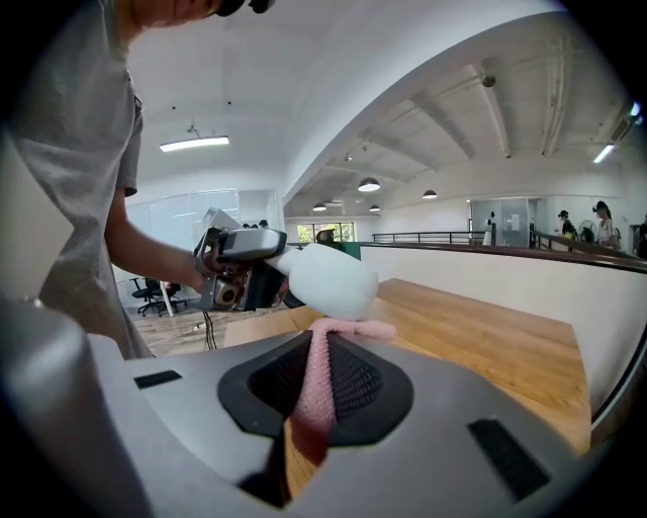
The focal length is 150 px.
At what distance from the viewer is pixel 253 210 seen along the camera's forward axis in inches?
134.92

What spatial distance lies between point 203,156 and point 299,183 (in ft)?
7.350

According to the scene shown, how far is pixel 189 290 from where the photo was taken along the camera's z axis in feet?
8.234

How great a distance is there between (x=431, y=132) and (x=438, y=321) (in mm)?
4606

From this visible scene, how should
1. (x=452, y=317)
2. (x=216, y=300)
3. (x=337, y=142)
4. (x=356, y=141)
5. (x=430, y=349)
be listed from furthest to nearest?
(x=356, y=141) > (x=337, y=142) > (x=452, y=317) > (x=430, y=349) > (x=216, y=300)

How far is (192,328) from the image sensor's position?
68.03 inches

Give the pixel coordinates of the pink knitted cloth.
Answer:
[321,384]

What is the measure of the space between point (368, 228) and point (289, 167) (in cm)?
433.0

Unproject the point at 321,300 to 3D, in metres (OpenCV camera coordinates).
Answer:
(-0.001, 0.034, 0.114)

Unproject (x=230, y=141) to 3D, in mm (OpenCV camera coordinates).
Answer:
(-2015, -2535, 2560)

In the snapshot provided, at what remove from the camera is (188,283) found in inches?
8.46

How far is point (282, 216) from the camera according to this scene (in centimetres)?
365.0

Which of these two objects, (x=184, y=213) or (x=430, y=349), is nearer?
(x=430, y=349)

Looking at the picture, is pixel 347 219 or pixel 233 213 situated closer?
pixel 233 213

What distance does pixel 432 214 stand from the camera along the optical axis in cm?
490.6

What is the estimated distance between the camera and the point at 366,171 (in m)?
4.765

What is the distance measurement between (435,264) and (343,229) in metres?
5.426

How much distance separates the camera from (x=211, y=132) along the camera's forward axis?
2.188m
